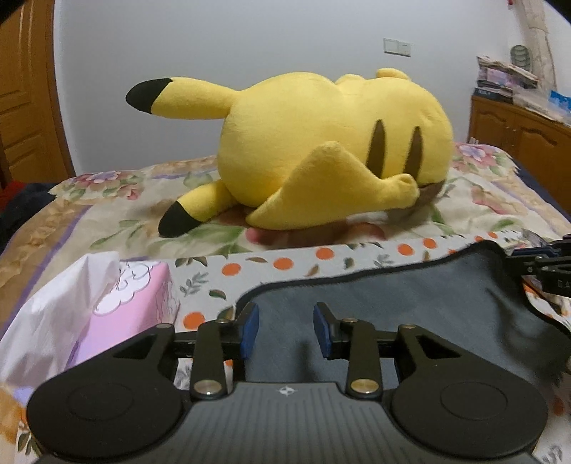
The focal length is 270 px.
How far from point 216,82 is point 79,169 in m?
1.028

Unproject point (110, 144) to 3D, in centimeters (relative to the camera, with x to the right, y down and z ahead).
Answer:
(-104.1, -59.9, 121.8)

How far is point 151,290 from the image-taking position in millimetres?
182

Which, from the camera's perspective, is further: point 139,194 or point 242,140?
point 139,194

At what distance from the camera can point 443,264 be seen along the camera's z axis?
0.871 ft

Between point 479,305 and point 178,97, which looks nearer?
point 479,305

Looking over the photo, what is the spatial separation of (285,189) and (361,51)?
1.330 metres

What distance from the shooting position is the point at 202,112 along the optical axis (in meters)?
0.323

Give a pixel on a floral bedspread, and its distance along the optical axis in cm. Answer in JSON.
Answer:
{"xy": [118, 211], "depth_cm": 45.2}

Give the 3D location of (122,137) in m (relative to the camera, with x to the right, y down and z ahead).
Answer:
(-0.947, -0.623, 1.213)

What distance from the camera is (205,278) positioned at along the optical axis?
0.274 metres

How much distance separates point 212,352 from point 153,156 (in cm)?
154.4

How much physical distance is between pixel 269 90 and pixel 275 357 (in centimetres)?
32.8

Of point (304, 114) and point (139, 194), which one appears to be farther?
point (139, 194)

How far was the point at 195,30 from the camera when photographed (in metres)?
0.945

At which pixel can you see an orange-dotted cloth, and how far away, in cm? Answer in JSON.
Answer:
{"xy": [286, 264], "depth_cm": 29.1}

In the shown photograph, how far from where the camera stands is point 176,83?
29.3 centimetres

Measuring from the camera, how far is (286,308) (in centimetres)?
22.4

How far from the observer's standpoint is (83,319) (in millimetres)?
133
